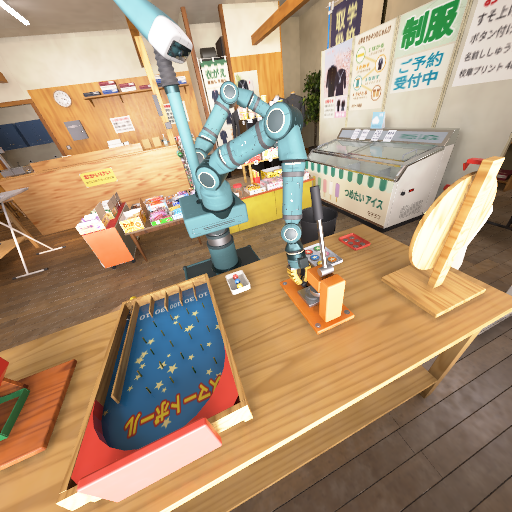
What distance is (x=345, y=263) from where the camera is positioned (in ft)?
2.933

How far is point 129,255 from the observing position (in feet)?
7.589

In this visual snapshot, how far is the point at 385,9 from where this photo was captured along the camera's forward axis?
11.192 feet

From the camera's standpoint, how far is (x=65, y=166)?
133.17 inches

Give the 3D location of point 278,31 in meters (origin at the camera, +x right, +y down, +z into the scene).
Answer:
(0.482, -4.811, 4.457)

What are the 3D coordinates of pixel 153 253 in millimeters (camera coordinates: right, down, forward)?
(-1297, -32, 2632)

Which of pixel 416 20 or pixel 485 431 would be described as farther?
pixel 416 20

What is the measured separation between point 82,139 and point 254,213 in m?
5.000

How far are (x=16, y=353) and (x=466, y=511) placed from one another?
5.674 feet

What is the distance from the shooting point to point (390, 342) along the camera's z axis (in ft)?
1.941

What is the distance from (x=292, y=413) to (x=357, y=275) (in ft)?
1.795

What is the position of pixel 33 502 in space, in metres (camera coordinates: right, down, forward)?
(-0.459, 0.509, 0.429)

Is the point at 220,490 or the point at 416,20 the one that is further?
the point at 416,20

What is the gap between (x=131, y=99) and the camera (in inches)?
188.77

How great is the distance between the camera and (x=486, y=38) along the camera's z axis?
1.666 metres

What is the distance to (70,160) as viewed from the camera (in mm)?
3392

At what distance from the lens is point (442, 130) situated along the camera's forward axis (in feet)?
6.449

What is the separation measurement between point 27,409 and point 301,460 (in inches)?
35.16

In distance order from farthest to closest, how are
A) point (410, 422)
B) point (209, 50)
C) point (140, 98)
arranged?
point (140, 98), point (209, 50), point (410, 422)

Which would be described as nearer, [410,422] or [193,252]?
[410,422]

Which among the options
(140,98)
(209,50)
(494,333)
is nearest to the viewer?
(494,333)

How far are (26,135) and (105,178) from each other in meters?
5.129

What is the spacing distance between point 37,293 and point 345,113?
4.617m
